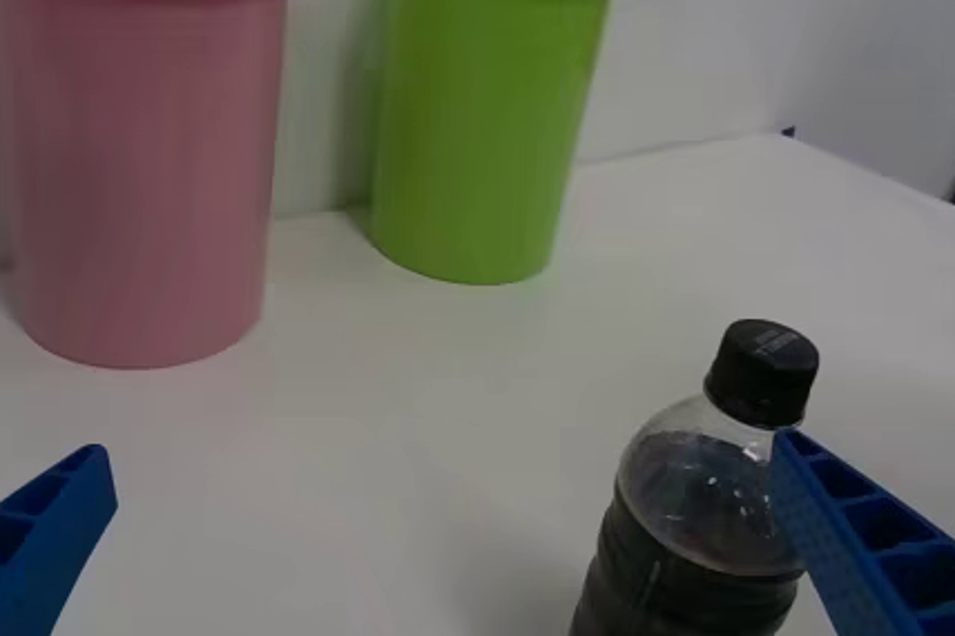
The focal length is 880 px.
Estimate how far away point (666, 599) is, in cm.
28.6
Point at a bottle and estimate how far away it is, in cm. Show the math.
Location: (688, 576)
Opposite edges: (601, 527), (795, 586)
Size in pixels = √((795 − 601)² + (586 − 527)²) = 203 px
Physical size ≈ 6.6 cm
Depth = focal length × physical size / size in pixels = 880 × 6.6 / 203 = 28.6 cm
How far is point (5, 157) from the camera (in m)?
0.49
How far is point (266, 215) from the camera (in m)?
0.56
